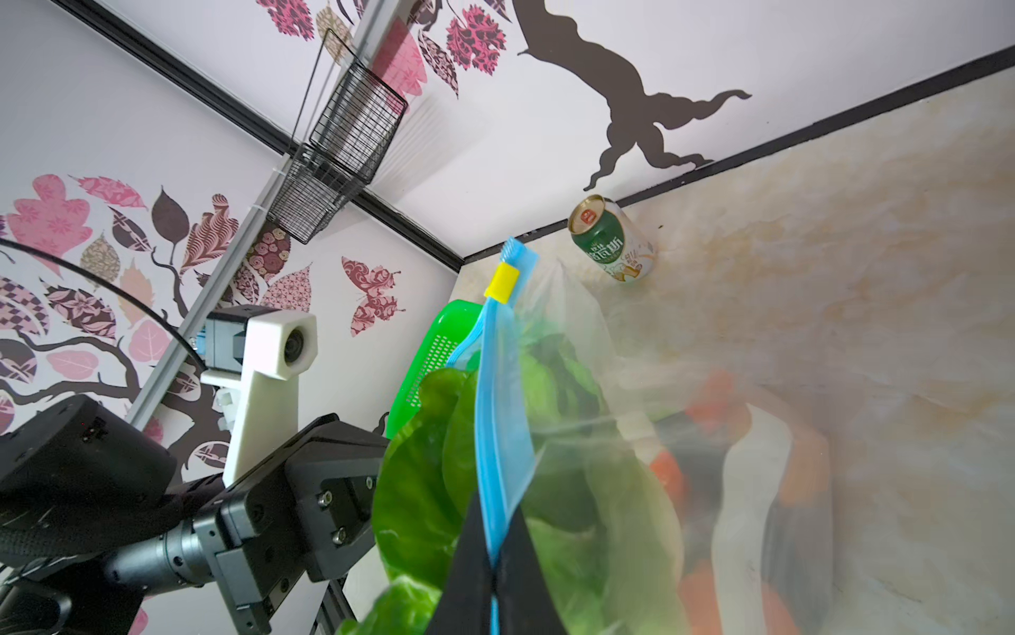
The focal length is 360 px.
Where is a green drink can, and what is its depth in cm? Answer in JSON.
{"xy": [608, 236], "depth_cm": 42.2}
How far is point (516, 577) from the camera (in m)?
0.06
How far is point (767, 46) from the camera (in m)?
0.38
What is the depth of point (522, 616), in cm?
5.7
